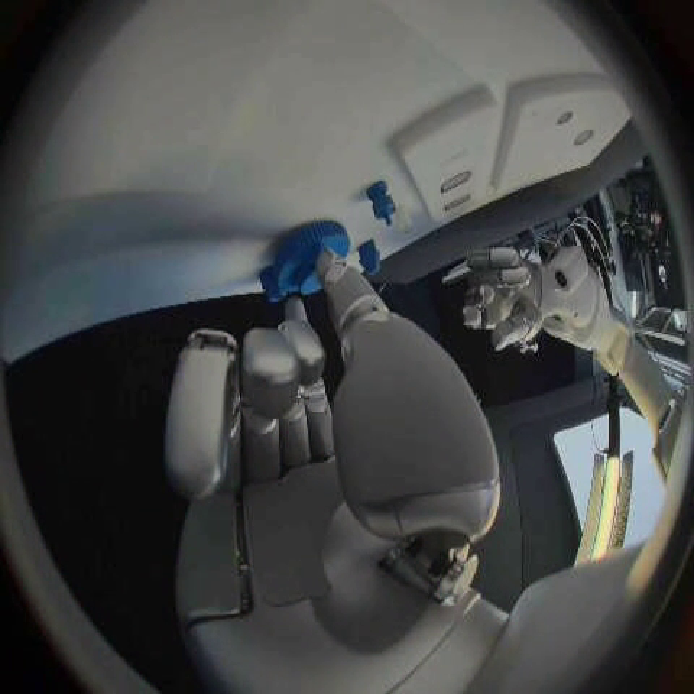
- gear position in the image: (305, 258)
